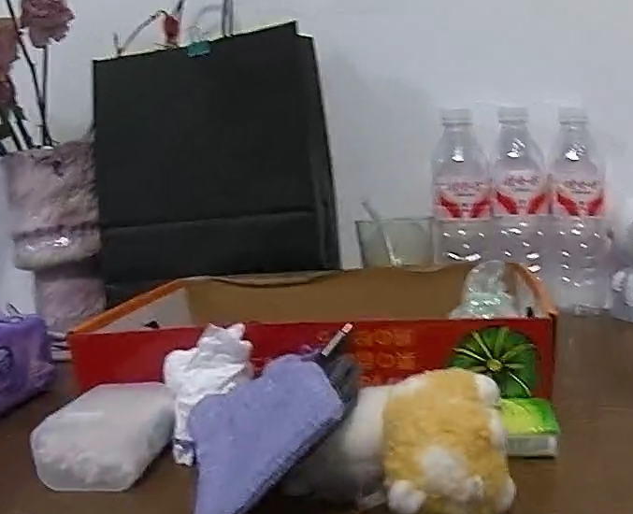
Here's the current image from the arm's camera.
- Determine whether pixel (120,113) is located at a distance greater than 40 cm from the camera. Return JSON.
- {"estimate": true}
- distance from camera to pixel (338,101)? Answer in cm. Return JSON.
- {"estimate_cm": 79.5}
- How far away from the viewer does pixel (364,428) sit? Answer in cm. Return JSON.
- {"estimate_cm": 32.7}
- How far is pixel (338,101) located from pixel (261,426)? Answer in cm. Return JSON.
- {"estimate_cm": 53.6}
- Does pixel (180,146) fall at a range of less than 97 cm from the camera? Return JSON.
- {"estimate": true}
- Let me know the depth of pixel (515,221). Answer in cm. Return JSON.
- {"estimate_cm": 71.2}
